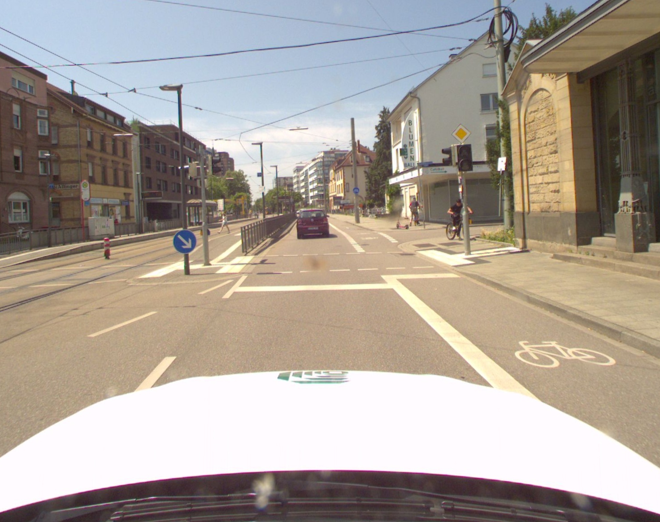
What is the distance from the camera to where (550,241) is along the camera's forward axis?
11152 mm

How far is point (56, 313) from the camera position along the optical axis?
706cm

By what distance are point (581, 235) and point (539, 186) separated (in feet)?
6.70

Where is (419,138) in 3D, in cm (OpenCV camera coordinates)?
(687, -941, 3327)

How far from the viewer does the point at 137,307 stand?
7.19m

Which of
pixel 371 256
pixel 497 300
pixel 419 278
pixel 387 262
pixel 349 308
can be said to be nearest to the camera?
pixel 349 308

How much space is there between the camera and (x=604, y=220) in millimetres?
9965

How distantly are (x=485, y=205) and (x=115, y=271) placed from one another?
22354 millimetres

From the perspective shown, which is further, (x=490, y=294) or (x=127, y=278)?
(x=127, y=278)

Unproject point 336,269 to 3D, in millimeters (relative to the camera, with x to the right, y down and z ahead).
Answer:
(123, 187, 10901)

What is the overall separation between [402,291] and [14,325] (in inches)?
246

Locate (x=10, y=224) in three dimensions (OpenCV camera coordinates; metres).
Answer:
(-24.97, -2.76, 32.44)

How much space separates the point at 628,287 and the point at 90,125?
166 feet

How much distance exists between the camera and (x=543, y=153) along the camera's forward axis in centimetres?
1115

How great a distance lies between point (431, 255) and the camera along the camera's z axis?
44.2 ft

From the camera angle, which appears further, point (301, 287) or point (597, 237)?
point (597, 237)

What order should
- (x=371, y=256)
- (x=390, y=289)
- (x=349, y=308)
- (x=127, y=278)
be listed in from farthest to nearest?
(x=371, y=256) > (x=127, y=278) > (x=390, y=289) > (x=349, y=308)

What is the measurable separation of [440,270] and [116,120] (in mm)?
53385

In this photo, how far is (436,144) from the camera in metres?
33.1

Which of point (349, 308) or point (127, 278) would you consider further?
point (127, 278)

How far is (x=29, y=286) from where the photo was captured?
10514 mm

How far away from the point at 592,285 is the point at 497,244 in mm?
6694

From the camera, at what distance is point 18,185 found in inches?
1292
